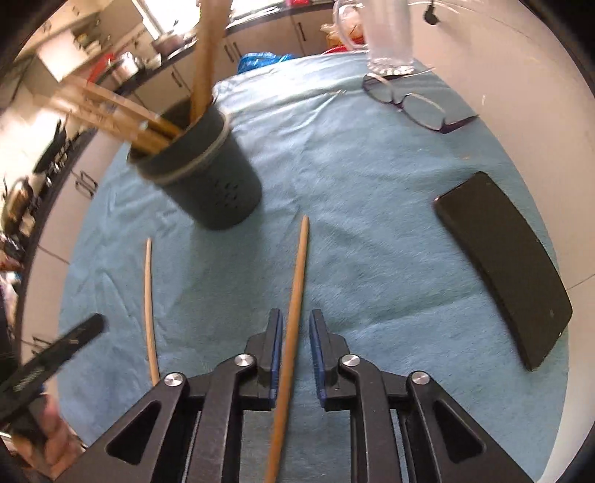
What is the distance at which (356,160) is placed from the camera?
0.192 metres

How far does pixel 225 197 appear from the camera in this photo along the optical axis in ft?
0.555

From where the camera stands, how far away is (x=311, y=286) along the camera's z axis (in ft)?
0.519

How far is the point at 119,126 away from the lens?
117 millimetres

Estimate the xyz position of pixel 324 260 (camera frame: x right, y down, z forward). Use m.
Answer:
(0.022, 0.003, 0.163)

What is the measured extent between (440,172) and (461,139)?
0.071 m

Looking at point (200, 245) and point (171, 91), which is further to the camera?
point (171, 91)

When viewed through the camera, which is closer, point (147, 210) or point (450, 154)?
point (450, 154)

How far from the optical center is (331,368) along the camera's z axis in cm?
7.0

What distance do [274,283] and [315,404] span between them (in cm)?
9.1

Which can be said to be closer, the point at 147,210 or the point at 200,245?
the point at 200,245

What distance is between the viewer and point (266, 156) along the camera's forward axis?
223 millimetres

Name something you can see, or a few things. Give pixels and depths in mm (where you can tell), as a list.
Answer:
- dark grey utensil cup (208, 182): 148 mm
- clear glass mug (387, 41)
- black phone (506, 260)

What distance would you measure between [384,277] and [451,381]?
0.290 feet

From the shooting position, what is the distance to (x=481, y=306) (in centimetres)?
11.7

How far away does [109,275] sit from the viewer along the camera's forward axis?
22.7 cm

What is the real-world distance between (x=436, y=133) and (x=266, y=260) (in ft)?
0.714

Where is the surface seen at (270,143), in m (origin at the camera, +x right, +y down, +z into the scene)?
(-0.025, -0.125, 0.230)
